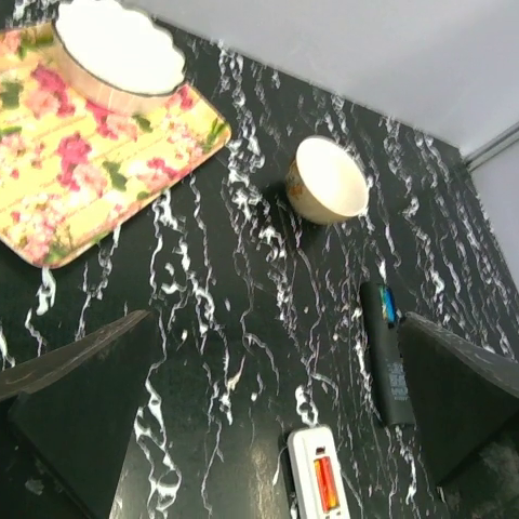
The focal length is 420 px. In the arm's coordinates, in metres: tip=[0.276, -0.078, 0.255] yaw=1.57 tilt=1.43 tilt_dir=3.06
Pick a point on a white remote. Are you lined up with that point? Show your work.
White remote: pixel (315, 464)
Spot straight below the gripper: (105, 423)
Gap right in the picture: about 0.190 m
Gap up in the picture: about -0.019 m
Picture right, in the arm's axes = (cos(yaw), sin(yaw)) = (cos(1.57), sin(1.57)) = (0.001, 1.000)
Picture up, in the arm's axes = (-sin(yaw), cos(yaw)) = (-1.000, 0.001)
Move = gap right * picture right + gap up * picture up = 0.190 * (0.001, 1.000) + (-0.019) * (-1.000, 0.001) = (0.019, 0.190) m
Goal = tip + move = (0.276, -0.078) + (0.019, 0.190) = (0.295, 0.112) m
Distance to move = sqrt(0.019^2 + 0.190^2) = 0.191 m
Lined up (within 0.02 m)? 0.191 >= 0.02, so no
